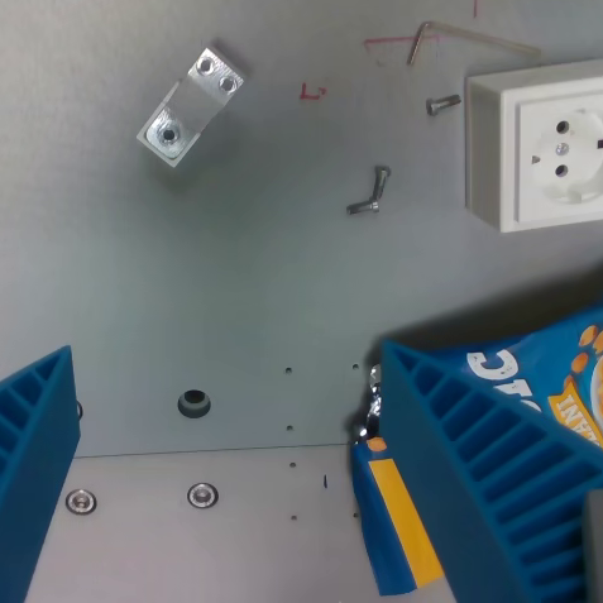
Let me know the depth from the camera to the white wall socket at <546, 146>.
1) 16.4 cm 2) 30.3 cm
2
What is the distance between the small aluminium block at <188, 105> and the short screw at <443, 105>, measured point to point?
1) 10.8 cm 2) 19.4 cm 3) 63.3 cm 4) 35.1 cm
1
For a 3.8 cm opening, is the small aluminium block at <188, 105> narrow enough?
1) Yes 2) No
1
